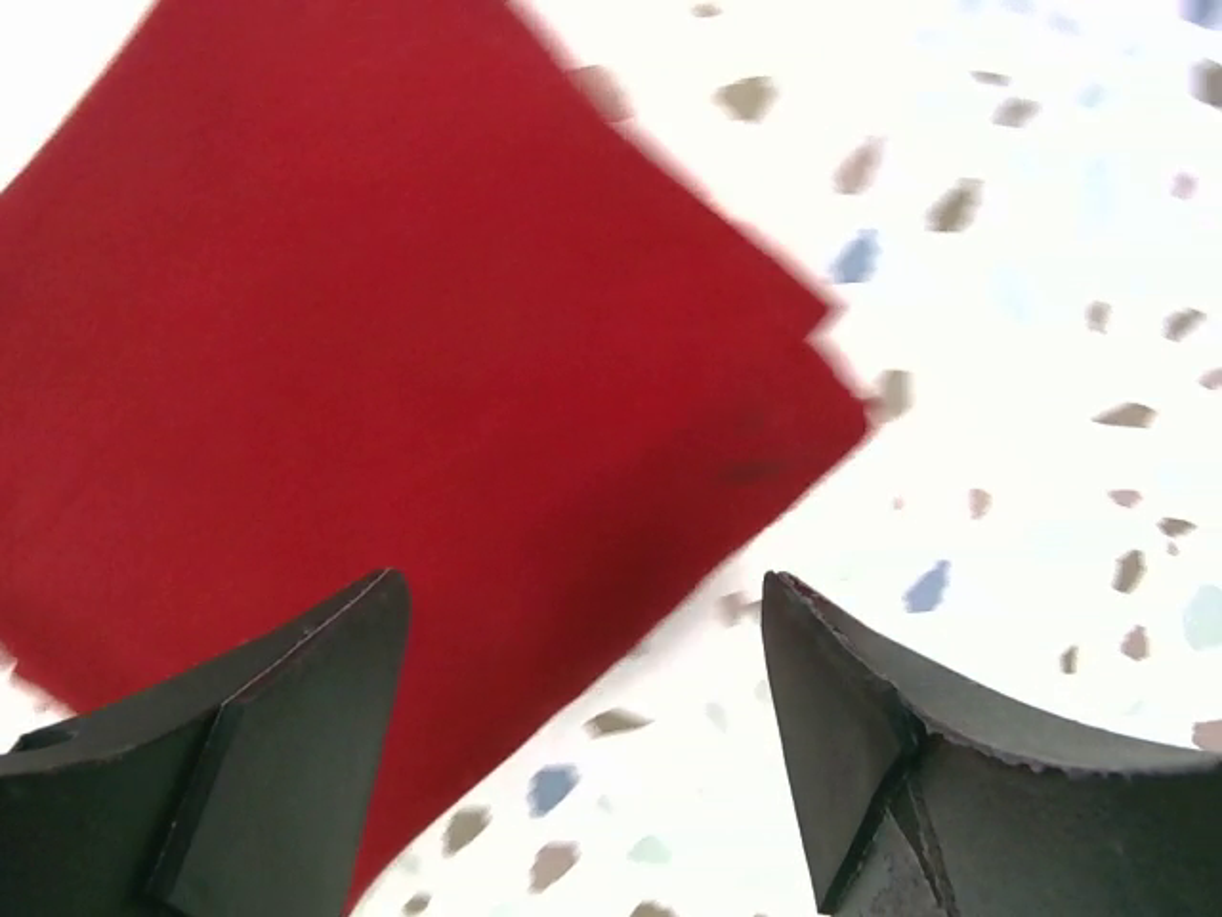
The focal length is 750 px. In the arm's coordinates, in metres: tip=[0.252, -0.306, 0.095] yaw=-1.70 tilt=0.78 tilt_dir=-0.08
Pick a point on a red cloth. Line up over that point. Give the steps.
Red cloth: pixel (354, 306)
Going straight down, the gripper lands at: (604, 532)
Gap right in the picture: about -0.071 m
Gap up in the picture: about 0.065 m
Picture right, in the arm's axes = (cos(yaw), sin(yaw)) = (cos(-1.70), sin(-1.70)) = (-0.129, -0.992)
Picture up, in the arm's axes = (-sin(yaw), cos(yaw)) = (0.992, -0.129)
Move = gap right * picture right + gap up * picture up = -0.071 * (-0.129, -0.992) + 0.065 * (0.992, -0.129) = (0.074, 0.062) m
New position = tip + move = (0.252, -0.306) + (0.074, 0.062) = (0.326, -0.244) m
Distance to move = sqrt(0.074^2 + 0.062^2) = 0.097 m
Lined up before moving (within 0.02 m)? 0.097 >= 0.02, so no
